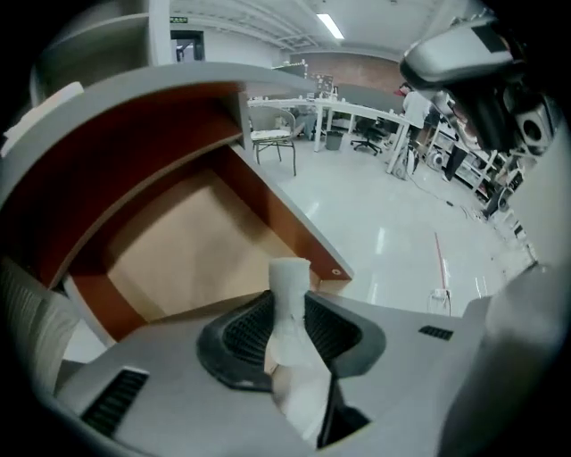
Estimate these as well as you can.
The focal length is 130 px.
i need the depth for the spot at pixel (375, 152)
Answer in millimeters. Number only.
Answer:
1897
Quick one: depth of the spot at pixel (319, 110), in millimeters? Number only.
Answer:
1343
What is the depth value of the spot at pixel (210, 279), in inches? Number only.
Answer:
4.5
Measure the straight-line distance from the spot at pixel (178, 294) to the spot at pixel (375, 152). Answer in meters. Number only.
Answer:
2.790
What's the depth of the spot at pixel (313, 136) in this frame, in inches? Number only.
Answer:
84.3
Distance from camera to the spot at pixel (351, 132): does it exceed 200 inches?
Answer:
no
